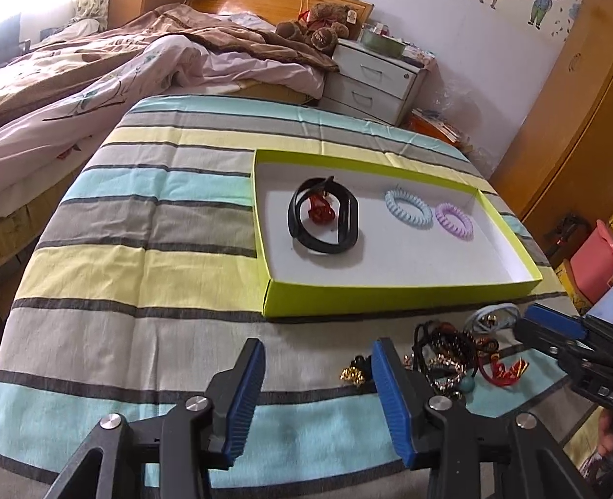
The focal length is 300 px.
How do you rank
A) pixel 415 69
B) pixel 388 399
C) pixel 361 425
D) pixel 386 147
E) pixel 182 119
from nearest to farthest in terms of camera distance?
pixel 388 399 → pixel 361 425 → pixel 182 119 → pixel 386 147 → pixel 415 69

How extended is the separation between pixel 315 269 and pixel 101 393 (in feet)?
0.53

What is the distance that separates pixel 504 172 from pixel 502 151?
0.26 metres

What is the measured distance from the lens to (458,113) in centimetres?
145.5

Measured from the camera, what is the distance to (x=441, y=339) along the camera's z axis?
0.19 metres

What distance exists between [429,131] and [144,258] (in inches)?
61.72

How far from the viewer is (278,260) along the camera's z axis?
0.21 m

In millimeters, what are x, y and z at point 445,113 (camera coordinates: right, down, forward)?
(791, -799, 1478)

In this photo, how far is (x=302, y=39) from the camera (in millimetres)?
1229

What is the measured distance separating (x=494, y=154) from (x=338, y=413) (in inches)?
73.03

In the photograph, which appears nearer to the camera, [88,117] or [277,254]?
[277,254]

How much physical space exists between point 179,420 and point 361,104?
1.45 m

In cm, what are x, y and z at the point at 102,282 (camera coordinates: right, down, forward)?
(-13.0, 1.9, 15.9)

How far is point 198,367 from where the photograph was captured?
147mm

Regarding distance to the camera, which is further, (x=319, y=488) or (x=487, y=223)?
(x=487, y=223)

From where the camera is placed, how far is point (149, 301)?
0.17 metres

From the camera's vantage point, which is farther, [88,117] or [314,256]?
[88,117]

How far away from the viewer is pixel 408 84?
3.710 ft

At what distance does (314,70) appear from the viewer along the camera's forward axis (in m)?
1.15

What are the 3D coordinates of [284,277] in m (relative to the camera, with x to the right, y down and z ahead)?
(-0.015, 0.019, 0.204)

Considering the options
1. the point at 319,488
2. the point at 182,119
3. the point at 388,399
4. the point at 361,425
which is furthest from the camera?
the point at 182,119

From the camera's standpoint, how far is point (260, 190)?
0.27 meters

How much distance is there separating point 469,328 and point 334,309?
11.1 centimetres
